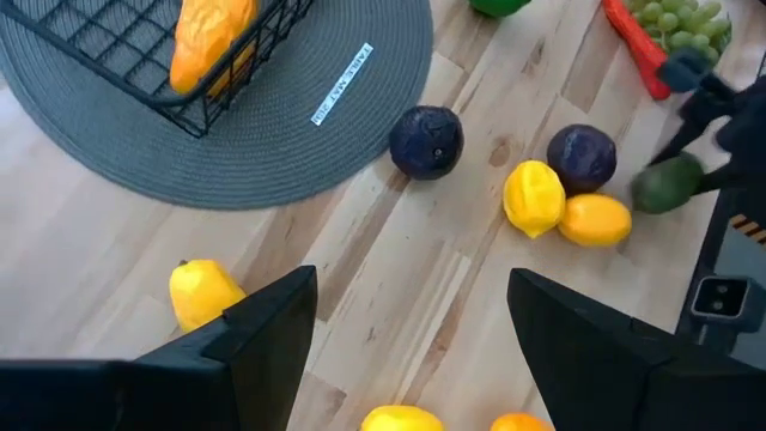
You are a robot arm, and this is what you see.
Q: From the viewpoint of someone looking back toward the camera, is the yellow lemon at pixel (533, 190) right of the green fruit at pixel (663, 187)? Format: JSON
A: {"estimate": "yes"}
Q: With a horizontal ruler's zero at the left edge of the photo, which has the smaller reading, the yellow lemon or the green fruit at pixel (663, 187)? Format: JSON
A: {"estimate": "the yellow lemon"}
Q: If the robot kept only the right half of the image, would the part of the black basket at pixel (113, 34) still be visible? Format: JSON
A: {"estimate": "no"}
Q: If the camera turned toward the black basket at pixel (113, 34) and badly overshot, from which edge of the view would the black basket at pixel (113, 34) leave, right or left? Format: JSON
A: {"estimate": "right"}
